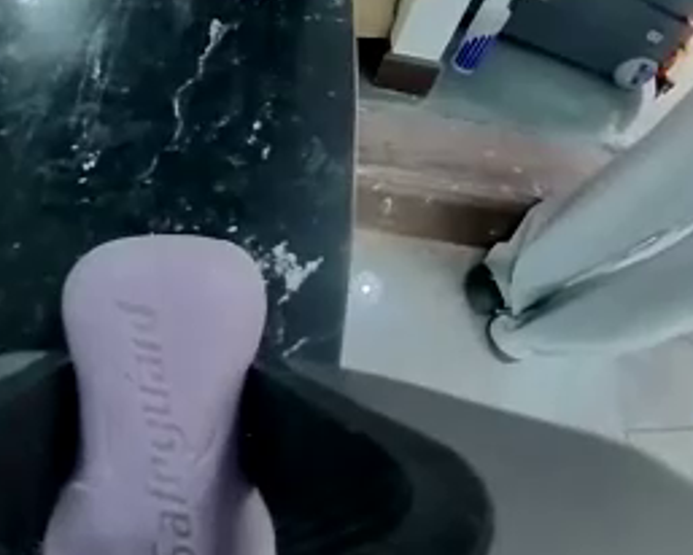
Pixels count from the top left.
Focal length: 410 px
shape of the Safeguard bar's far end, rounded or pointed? rounded
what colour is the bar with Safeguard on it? It's light purple.
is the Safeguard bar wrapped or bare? bare
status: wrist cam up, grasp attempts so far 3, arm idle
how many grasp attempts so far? 3 attempts
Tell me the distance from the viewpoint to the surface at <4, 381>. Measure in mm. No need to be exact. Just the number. 63
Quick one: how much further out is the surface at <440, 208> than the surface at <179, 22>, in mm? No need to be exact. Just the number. 797
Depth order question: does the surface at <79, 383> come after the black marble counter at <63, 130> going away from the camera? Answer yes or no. No.
